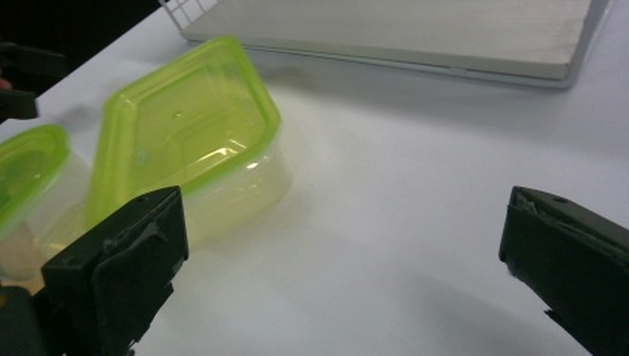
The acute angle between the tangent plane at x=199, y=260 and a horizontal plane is 0 deg.
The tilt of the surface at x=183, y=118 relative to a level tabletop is 62 deg.
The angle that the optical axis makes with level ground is 48 deg.
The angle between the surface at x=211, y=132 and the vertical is 81 deg.
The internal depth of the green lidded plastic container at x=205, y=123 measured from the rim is 4.7 cm.
